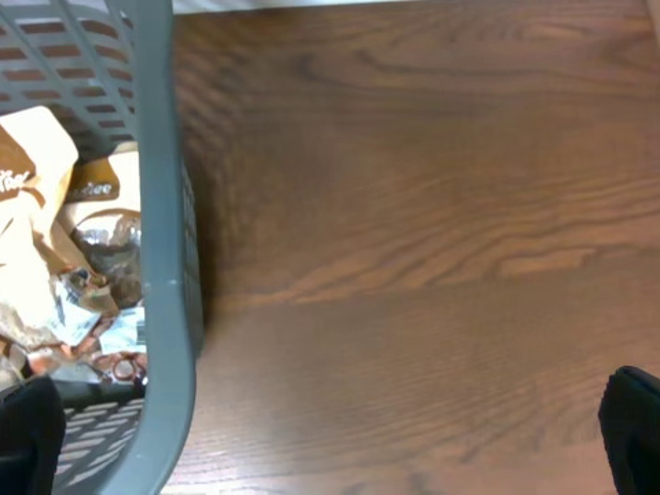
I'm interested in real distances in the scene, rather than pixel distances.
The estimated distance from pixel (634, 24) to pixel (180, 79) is 23in.
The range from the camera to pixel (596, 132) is 21in.
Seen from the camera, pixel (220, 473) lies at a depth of 17in.
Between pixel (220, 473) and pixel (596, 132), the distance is 22in.
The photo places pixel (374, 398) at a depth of 18in.
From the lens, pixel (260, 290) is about 18in away.
